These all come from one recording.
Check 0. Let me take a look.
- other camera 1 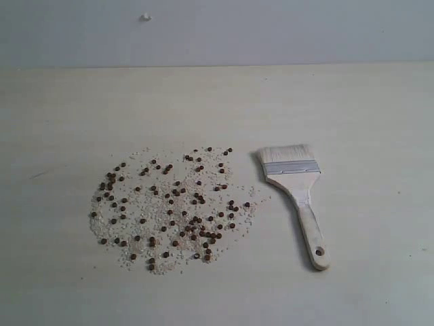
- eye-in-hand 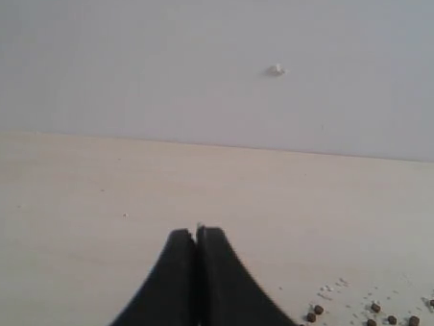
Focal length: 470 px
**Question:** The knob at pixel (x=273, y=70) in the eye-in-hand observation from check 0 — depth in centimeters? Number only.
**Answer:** 66.5

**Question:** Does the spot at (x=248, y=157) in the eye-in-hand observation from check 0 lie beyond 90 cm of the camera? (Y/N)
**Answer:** N

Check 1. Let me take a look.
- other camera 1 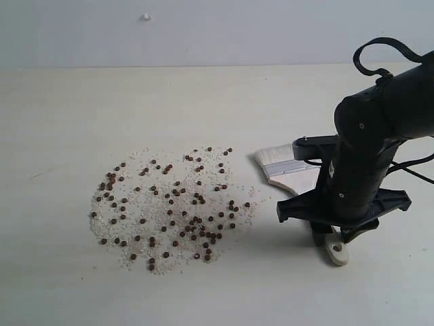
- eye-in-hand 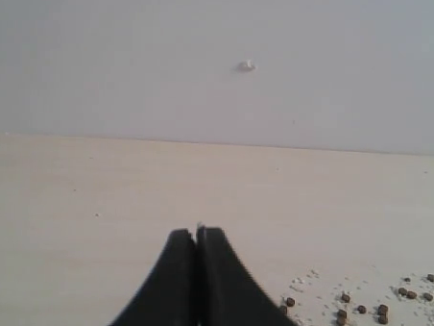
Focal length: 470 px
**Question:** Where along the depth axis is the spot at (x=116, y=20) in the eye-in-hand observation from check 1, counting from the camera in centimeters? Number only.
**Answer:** 61.0

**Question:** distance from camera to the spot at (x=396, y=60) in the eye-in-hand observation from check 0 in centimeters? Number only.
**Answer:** 66.9

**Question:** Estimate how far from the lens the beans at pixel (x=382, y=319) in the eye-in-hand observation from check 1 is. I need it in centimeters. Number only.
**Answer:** 42.3

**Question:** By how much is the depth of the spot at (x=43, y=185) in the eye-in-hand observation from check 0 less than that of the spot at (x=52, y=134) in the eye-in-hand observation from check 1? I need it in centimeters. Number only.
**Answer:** 12.8

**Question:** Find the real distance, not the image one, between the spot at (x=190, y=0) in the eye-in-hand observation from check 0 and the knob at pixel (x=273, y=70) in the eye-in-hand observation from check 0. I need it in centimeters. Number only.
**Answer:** 15.2

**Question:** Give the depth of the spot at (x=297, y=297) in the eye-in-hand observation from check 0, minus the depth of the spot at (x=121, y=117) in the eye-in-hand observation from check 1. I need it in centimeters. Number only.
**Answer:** -24.3

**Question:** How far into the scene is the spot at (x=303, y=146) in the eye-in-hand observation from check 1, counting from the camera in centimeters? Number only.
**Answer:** 74.7

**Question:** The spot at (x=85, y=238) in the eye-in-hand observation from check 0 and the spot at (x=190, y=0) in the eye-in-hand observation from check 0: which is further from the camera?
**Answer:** spot at (x=190, y=0) in the eye-in-hand observation from check 0

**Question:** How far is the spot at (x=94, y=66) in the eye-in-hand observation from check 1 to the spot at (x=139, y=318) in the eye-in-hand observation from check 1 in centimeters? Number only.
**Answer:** 60.4

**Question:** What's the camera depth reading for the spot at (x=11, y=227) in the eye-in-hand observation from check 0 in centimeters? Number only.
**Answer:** 48.1

